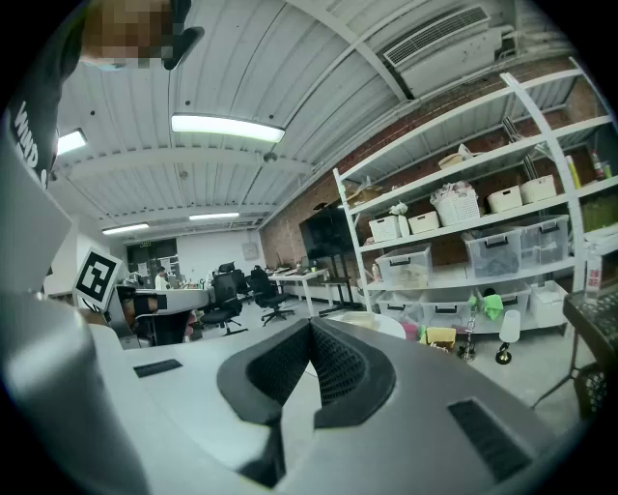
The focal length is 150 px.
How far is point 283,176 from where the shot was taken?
122.81 inches

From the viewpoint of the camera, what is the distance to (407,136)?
0.96m

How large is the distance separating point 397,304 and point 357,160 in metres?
2.12

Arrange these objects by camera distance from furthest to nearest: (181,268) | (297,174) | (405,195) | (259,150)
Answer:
(181,268) > (297,174) > (259,150) > (405,195)

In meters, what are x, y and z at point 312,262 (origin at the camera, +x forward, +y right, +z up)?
(3.019, 0.043, -0.304)

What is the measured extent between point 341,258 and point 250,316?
8.186ft

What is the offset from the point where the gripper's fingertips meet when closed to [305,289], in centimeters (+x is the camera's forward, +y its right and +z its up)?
(238.3, -7.4, -67.2)

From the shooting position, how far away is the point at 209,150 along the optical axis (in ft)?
5.44

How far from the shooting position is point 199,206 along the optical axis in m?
3.21

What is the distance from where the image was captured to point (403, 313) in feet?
3.89

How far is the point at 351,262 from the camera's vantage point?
2.49m

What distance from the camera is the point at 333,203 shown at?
2004 millimetres

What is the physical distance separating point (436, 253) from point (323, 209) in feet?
5.50

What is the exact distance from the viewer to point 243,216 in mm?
4673

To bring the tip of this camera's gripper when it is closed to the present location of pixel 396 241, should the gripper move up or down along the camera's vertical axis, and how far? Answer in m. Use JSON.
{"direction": "up", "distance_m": 0.114}

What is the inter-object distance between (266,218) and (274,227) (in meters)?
0.55

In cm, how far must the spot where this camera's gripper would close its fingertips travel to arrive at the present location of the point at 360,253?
157.1

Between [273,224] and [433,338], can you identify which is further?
[273,224]

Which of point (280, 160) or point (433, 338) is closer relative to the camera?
point (433, 338)

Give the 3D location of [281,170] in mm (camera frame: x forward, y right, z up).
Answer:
(2894, -615, 1650)

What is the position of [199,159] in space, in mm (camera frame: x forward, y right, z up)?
(1604, -1578, 1264)

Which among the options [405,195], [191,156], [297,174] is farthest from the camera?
[297,174]

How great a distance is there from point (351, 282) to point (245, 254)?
13.866 ft

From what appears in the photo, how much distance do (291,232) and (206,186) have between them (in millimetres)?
2299

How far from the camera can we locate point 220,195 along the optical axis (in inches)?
123.27

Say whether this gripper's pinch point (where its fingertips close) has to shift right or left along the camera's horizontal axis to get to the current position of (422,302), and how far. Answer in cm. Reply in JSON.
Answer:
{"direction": "right", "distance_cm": 95.8}

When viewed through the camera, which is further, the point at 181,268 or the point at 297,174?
the point at 181,268
